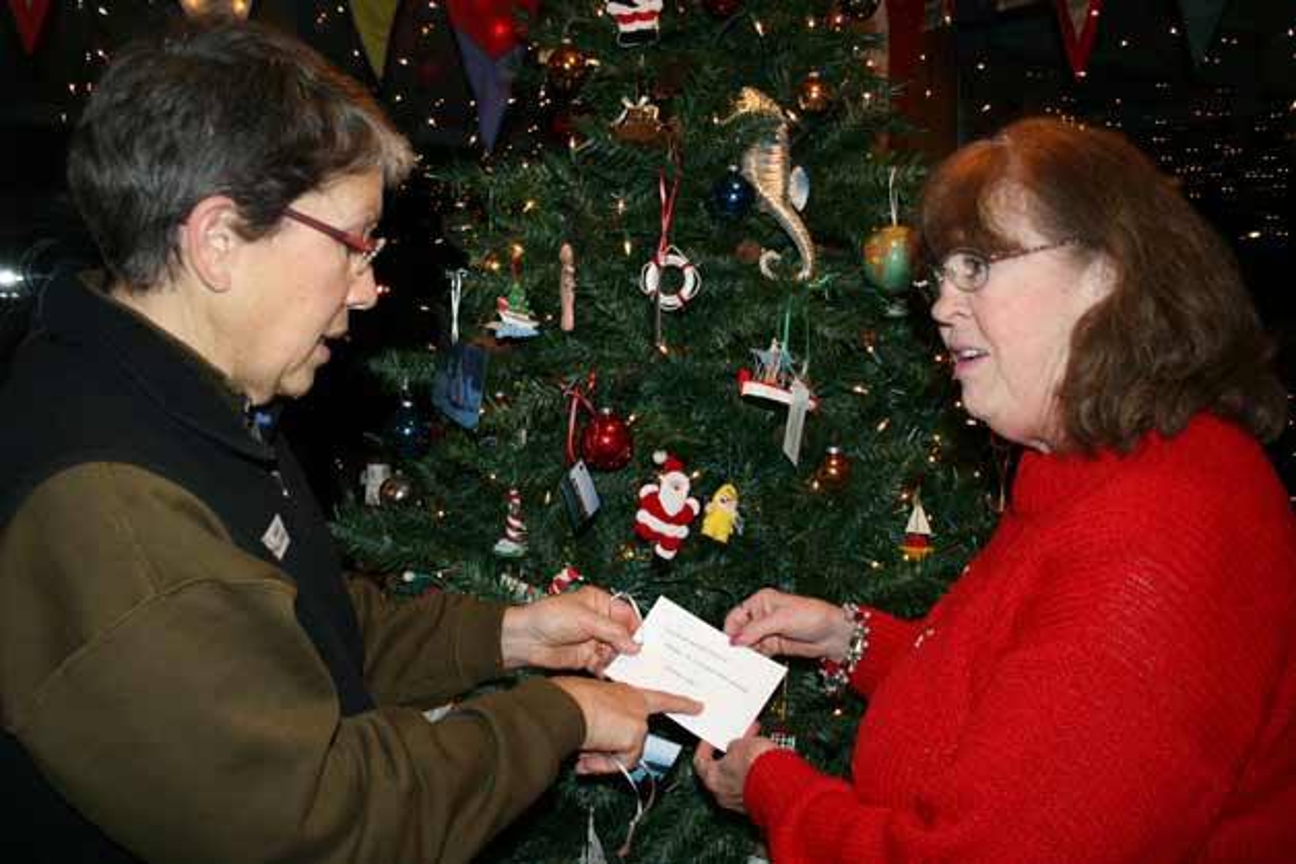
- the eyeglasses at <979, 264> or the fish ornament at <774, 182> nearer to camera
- The eyeglasses
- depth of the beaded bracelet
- Approx. 92.3 centimetres
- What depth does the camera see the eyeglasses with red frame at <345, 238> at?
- Approx. 73.3 centimetres
